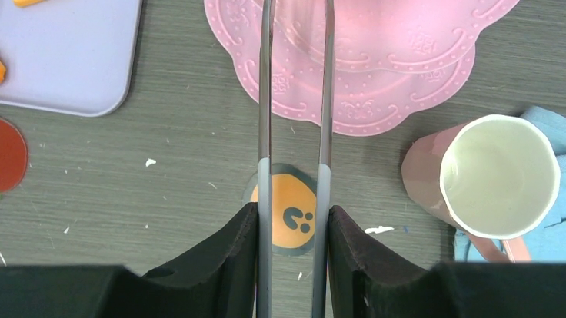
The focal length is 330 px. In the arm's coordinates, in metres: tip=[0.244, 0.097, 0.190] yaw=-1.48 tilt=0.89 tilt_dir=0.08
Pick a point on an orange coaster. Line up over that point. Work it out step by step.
Orange coaster: at (288, 213)
Going straight down, the gripper lands at: (294, 193)
Gap right in the picture ≈ -0.006 m
Gap up in the picture ≈ -0.020 m
Picture right, in the arm's axes = (cos(yaw), sin(yaw)) = (cos(-1.48), sin(-1.48)) = (0.091, -0.996)
Picture up, in the arm's axes = (-sin(yaw), cos(yaw)) = (0.996, 0.091)
Move = gap right × picture right + gap up × picture up = -0.006 × (0.091, -0.996) + (-0.020) × (0.996, 0.091) = (-0.020, 0.004) m
Goal = tip + move = (0.244, 0.097) + (-0.020, 0.004) = (0.224, 0.101) m
Length of the move = √((-0.020)² + 0.004²) = 0.02040 m
Lined up before the move (within 0.02 m)? 0.02040 ≥ 0.02, so no
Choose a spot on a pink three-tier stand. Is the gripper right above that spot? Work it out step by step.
Pink three-tier stand: at (346, 83)
Going straight down, the gripper lands at: (294, 193)
Gap right in the picture ≈ 0.051 m
Gap up in the picture ≈ 0.107 m
Picture right, in the arm's axes = (cos(yaw), sin(yaw)) = (cos(-1.48), sin(-1.48)) = (0.091, -0.996)
Picture up, in the arm's axes = (-sin(yaw), cos(yaw)) = (0.996, 0.091)
Move = gap right × picture right + gap up × picture up = 0.051 × (0.091, -0.996) + 0.107 × (0.996, 0.091) = (0.111, -0.041) m
Goal = tip + move = (0.244, 0.097) + (0.111, -0.041) = (0.355, 0.056) m
Length of the move = √(0.111² + (-0.041)²) = 0.118 m
Lined up (within 0.02 m)? 0.118 ≥ 0.02, so no
